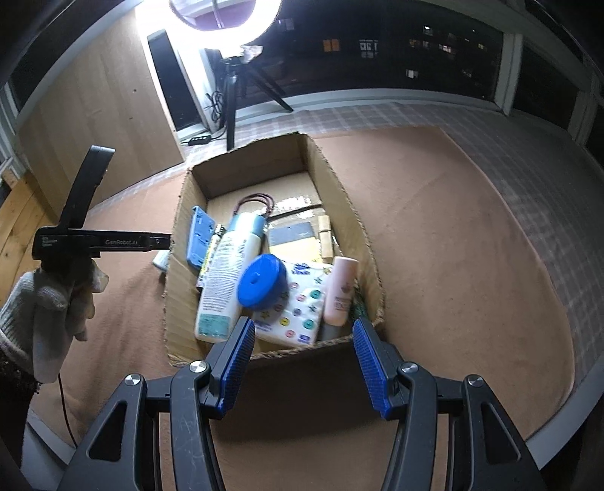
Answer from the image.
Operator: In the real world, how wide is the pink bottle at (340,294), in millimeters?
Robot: 23 mm
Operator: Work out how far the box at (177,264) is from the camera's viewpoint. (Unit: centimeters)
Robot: 20 cm
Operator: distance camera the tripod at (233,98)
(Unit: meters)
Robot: 0.35 m
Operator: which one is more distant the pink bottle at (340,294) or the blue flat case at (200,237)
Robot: the blue flat case
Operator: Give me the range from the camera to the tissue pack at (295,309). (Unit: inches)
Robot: 7 in
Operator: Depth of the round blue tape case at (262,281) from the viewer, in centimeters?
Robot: 18 cm
